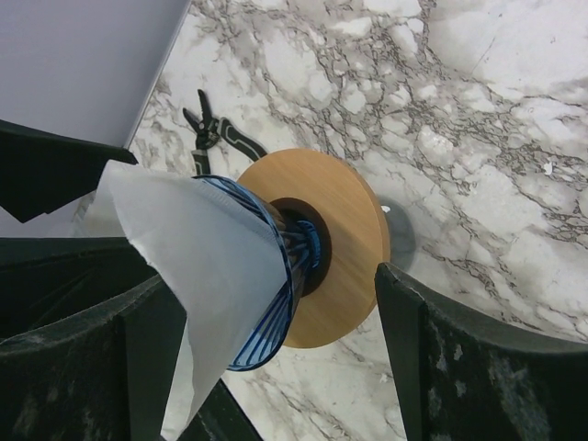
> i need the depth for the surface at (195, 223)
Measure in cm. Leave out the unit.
14.6
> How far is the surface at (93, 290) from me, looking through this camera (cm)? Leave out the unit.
15.1
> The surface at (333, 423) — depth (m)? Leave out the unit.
0.366
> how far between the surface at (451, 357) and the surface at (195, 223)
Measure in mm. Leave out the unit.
106
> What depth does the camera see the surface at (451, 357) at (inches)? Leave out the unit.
3.0
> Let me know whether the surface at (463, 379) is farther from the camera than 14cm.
No.
